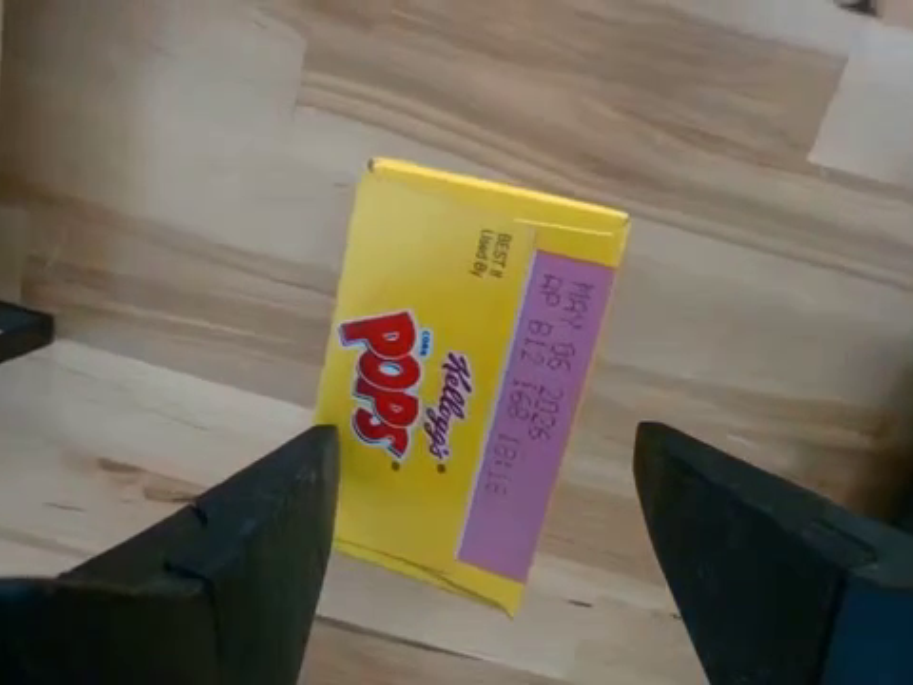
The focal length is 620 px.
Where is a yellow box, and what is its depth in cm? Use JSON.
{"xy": [480, 269], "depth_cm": 10.0}
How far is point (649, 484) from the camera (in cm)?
10.1
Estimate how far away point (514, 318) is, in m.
0.10
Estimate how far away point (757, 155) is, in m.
0.20
